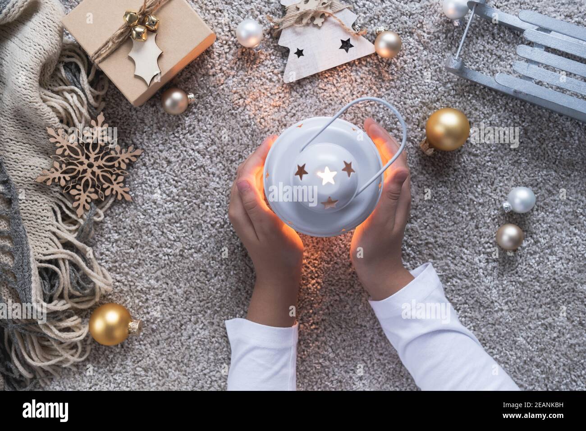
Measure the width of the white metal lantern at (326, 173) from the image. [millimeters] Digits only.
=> 101
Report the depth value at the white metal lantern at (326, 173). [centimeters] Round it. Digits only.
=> 56
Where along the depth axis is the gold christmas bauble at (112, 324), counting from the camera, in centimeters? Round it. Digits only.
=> 66
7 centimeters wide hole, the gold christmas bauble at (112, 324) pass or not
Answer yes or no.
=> yes
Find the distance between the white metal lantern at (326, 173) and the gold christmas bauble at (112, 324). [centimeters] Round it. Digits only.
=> 26
